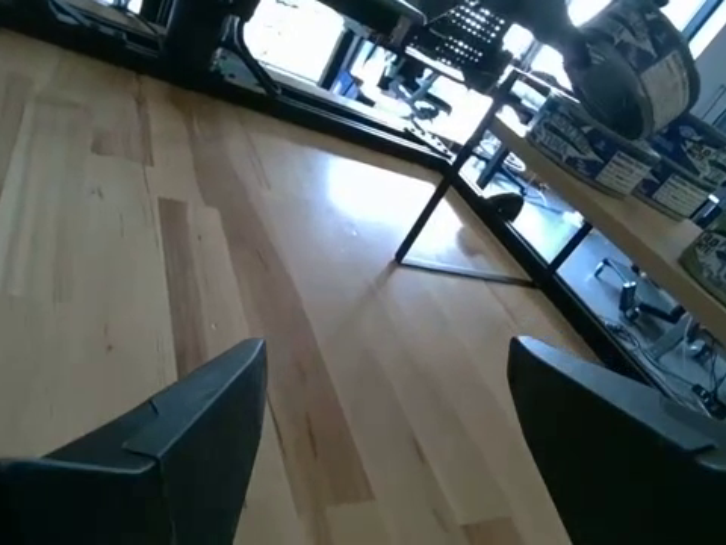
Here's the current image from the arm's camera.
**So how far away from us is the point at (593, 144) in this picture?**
about 12.2 inches

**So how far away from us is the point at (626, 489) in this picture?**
about 2.7 inches

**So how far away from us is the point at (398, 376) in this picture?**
about 12.5 inches

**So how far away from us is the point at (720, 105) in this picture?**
about 133.0 inches

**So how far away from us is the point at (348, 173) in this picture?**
about 21.4 inches

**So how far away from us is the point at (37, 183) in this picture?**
about 11.4 inches

